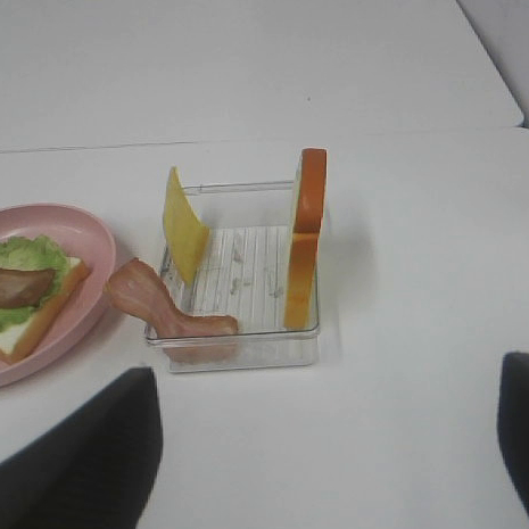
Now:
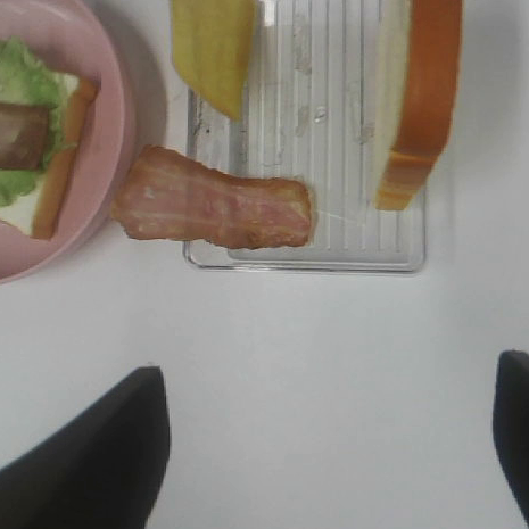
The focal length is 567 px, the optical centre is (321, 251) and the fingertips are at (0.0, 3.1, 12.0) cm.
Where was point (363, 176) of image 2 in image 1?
[276, 315]
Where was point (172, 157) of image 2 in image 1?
[149, 271]
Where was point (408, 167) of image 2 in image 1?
[303, 244]
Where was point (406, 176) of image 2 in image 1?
[303, 257]
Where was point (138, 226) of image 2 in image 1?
[119, 301]
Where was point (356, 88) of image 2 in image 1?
[273, 269]
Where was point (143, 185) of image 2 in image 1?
[128, 278]
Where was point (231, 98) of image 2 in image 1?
[188, 269]
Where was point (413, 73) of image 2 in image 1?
[302, 194]
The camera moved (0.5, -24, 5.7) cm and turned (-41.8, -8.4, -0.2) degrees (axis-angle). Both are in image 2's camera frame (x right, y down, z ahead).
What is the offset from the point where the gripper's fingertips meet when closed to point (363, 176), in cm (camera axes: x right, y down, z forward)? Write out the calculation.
In image 1: (276, 315)
Lens distortion: small
Without the rotation = (276, 315) rotated by (41.8, 8.4, 0.2) degrees = (363, -152)
Disparity in y = -152 - 176 = -328 px
Pixels from centre = -152 - 251 = -403 px
Depth = (focal length * move down - pixels from centre * move ahead) / disparity = (567 * (-24) - (-403) * 5.7) / (-328) = (-13608 - (-2297.1)) / (-328) = -11310.9 / (-328) = 34.5 cm
Right of the camera = (x - centre x) * depth / focal length = (363 - 321) * 34.5 / 567 = 2.6 cm
Down from the camera = (y - centre y) * depth / focal length = (176 - 251) * 34.5 / 567 = -4.6 cm
Offset = (right, down, depth) - fingertips = (2.6, -4.6, 34.5) - (0.0, 3.1, 12.0) = (2.6, -7.7, 22.5) cm
Would closing now pinch that exact spot? no
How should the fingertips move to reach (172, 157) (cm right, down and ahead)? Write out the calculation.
In image 1: (149, 271)
Lens distortion: small
Without the rotation = (149, 271) rotated by (41.8, 8.4, 0.2) degrees = (205, -213)
Disparity in y = -213 - 157 = -370 px
Pixels from centre = -213 - 251 = -464 px
Depth = (focal length * move down - pixels from centre * move ahead) / disparity = (567 * (-24) - (-464) * 5.7) / (-370) = (-13608 - (-2644.8)) / (-370) = -10963.2 / (-370) = 29.6 cm
Right of the camera = (x - centre x) * depth / focal length = (172 - 321) * 29.6 / 567 = -7.8 cm
Down from the camera = (y - centre y) * depth / focal length = (157 - 251) * 29.6 / 567 = -4.9 cm
Offset = (right, down, depth) - fingertips = (-7.8, -4.9, 29.6) - (0.0, 3.1, 12.0) = (-7.8, -8.0, 17.6) cm
Would closing now pinch that exact spot? no
